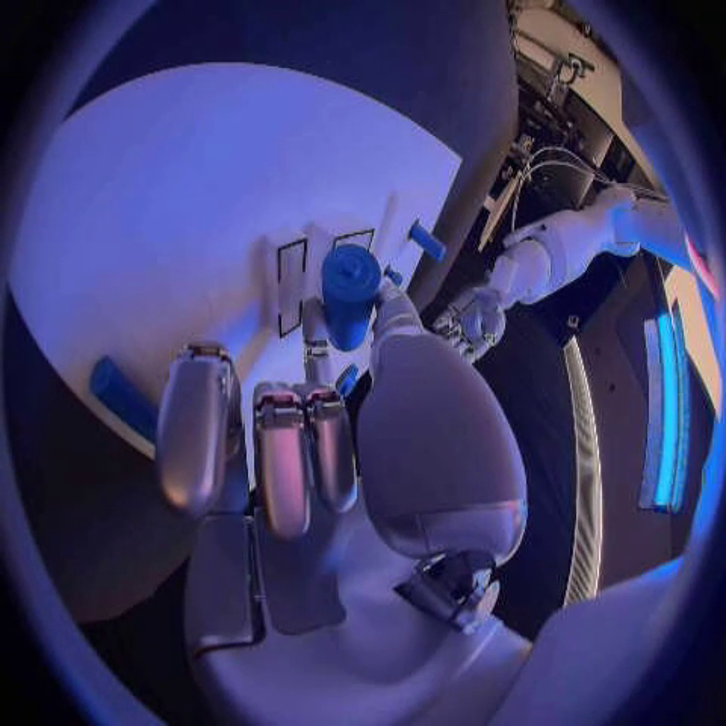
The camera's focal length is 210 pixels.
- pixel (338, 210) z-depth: 11.7 centimetres
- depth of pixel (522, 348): 139.2 centimetres
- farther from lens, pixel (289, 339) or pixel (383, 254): pixel (383, 254)
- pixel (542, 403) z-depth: 118.1 centimetres
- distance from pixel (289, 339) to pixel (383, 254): 11.5 centimetres
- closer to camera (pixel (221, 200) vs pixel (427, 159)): pixel (221, 200)
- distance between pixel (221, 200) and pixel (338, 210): 7.4 centimetres
